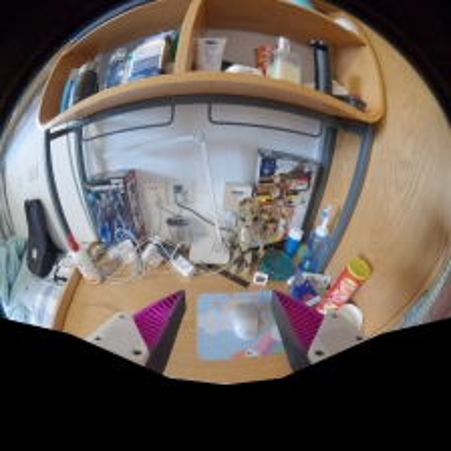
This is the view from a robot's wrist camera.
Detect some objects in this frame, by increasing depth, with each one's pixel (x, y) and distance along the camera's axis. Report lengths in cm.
1. red chip canister: [355, 272], 34.4 cm
2. blue mouse pad: [216, 341], 37.8 cm
3. white computer mouse: [246, 323], 39.0 cm
4. white bottle with red cap: [83, 262], 40.9 cm
5. model kit box: [111, 196], 49.3 cm
6. gold robot figurine: [248, 210], 50.3 cm
7. clear blue pump bottle: [317, 244], 51.3 cm
8. model kit box: [284, 184], 51.3 cm
9. white power strip: [180, 262], 54.8 cm
10. teal round container: [278, 266], 57.1 cm
11. white desk lamp: [208, 248], 63.9 cm

